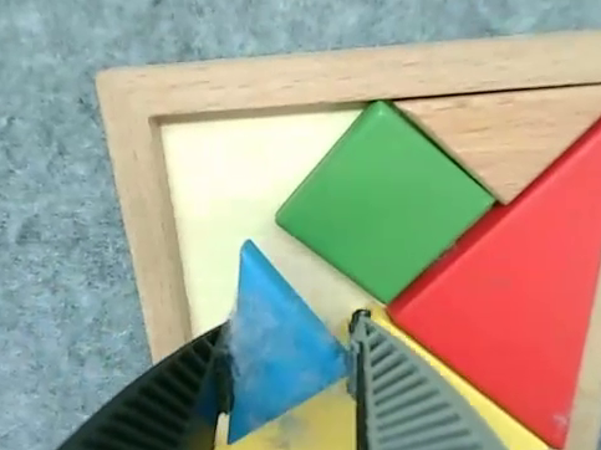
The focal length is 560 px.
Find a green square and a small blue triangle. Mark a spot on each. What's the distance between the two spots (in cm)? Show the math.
Green square: pixel (383, 200), depth ≈ 12.5 cm
Small blue triangle: pixel (284, 349), depth ≈ 11.5 cm
Gap in the image plane ≈ 3.9 cm
Depth gap = 12.5 - 11.5 = 1.0 cm
Straight-line distance = √(gap in the image plane² + depth gap²) = √(3.9² + 1.0²) = 4.0 cm
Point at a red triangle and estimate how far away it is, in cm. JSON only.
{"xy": [520, 295], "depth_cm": 13.4}
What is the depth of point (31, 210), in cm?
13.8
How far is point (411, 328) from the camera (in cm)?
13.9
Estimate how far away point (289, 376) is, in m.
0.117
